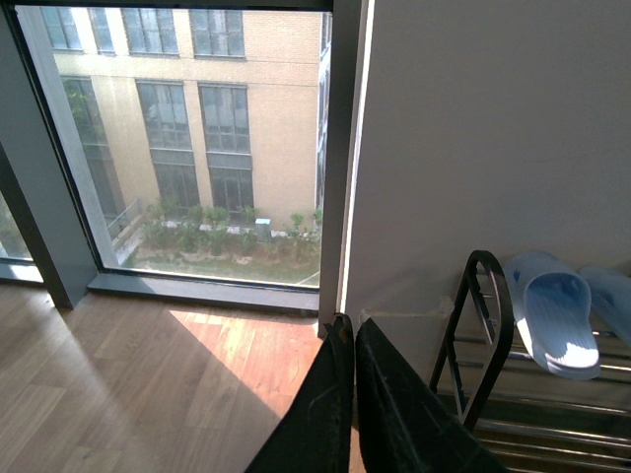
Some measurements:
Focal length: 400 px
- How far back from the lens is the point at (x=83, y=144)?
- 101.7 cm
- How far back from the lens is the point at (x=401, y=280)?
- 66.5 cm
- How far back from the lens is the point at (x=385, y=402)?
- 6.9 cm
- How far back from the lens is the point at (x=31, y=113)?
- 93.3 cm
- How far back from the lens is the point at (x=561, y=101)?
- 49.7 cm
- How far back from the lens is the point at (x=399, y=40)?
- 48.7 cm
